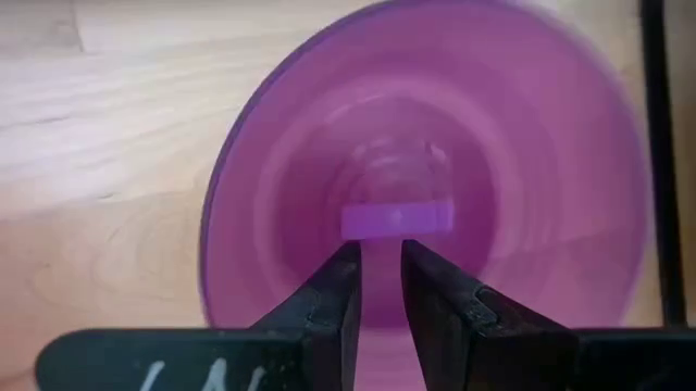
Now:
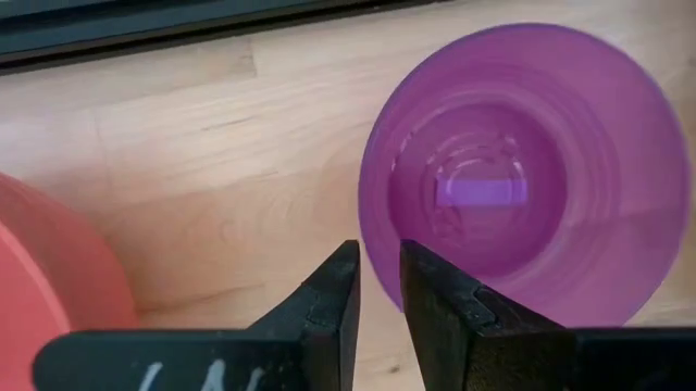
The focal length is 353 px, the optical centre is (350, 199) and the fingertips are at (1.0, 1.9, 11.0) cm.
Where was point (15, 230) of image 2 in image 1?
out of view
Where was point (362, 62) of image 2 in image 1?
[232, 45]
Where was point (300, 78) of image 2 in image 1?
[151, 61]
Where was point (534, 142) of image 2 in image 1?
[461, 152]
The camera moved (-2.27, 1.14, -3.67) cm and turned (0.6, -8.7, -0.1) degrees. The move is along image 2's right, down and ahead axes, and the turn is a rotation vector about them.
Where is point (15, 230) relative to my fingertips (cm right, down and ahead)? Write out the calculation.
In image 1: out of view, so can't triangulate
Depth ≈ 9.0 cm
Right of the camera = (x - centre x) × depth / focal length = (15 - 350) × 9.0 / 353 = -8.5 cm
Down from the camera = (y - centre y) × depth / focal length = (230 - 199) × 9.0 / 353 = 0.8 cm
From the fingertips = (right, down, depth) - fingertips = (-8.5, 0.8, 9.0) - (1.0, 1.9, 11.0) = (-9.5, -1.1, -2.0) cm
Between the fingers? no
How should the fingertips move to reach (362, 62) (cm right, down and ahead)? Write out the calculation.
In image 1: (232, 45)
Lens distortion: small
With the camera's turn undone = (232, 45) rotated by (-0.6, 8.7, 0.1) degrees = (290, 55)
Parallax in x = 290 - 362 = -72 px
Pixels from centre = 290 - 350 = -60 px
Depth = (focal length × move right - pixels from centre × move ahead) / parallax = (353 × (-2.27) - (-60) × (-3.67)) / (-72) = (-801.31 - 220.2) / (-72) = -1021.51 / (-72) = 14.2 cm
Right of the camera = (x - centre x) × depth / focal length = (362 - 350) × 14.2 / 353 = 0.5 cm
Down from the camera = (y - centre y) × depth / focal length = (62 - 199) × 14.2 / 353 = -5.5 cm
From the fingertips = (right, down, depth) - fingertips = (0.5, -5.5, 14.2) - (1.0, 1.9, 11.0) = (-0.5, -7.4, 3.2) cm
Between the fingers? no
